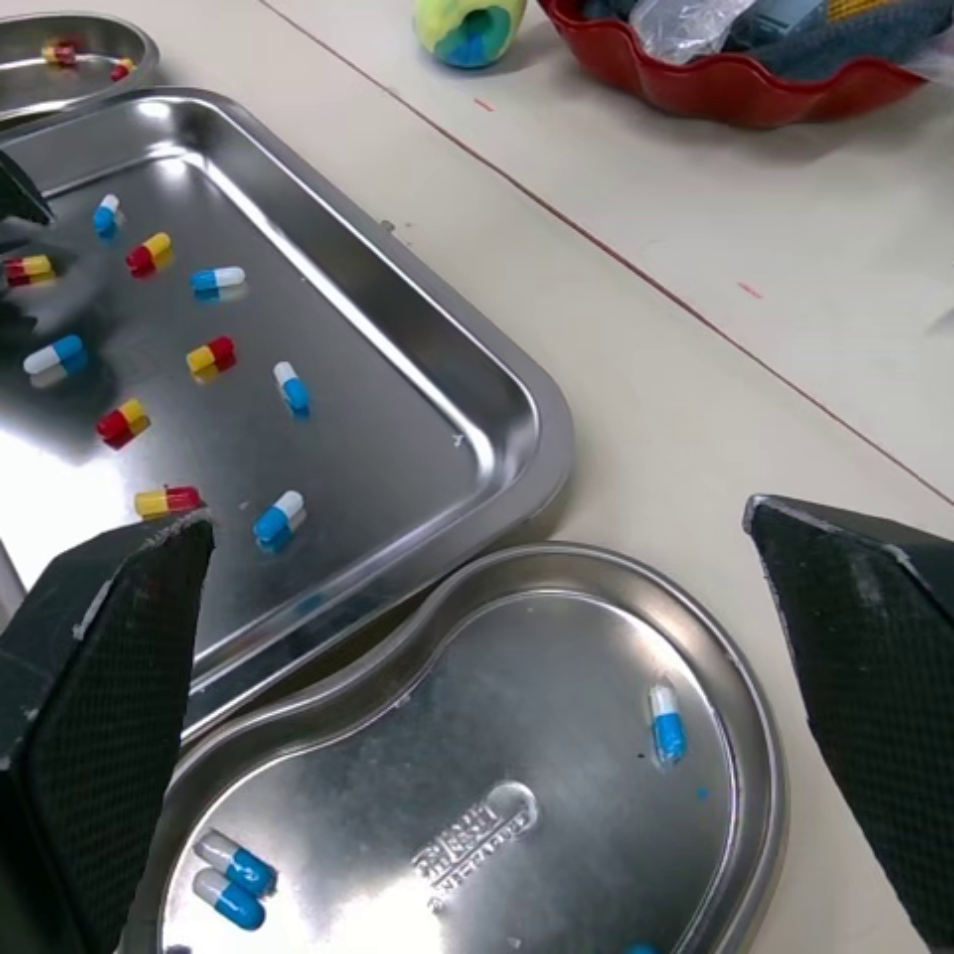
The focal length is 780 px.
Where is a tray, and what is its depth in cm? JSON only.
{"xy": [495, 720], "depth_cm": 21.9}
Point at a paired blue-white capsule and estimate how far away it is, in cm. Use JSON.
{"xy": [668, 724], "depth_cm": 21.4}
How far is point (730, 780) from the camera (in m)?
0.202
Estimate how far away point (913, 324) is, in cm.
31.6
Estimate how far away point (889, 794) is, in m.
0.074
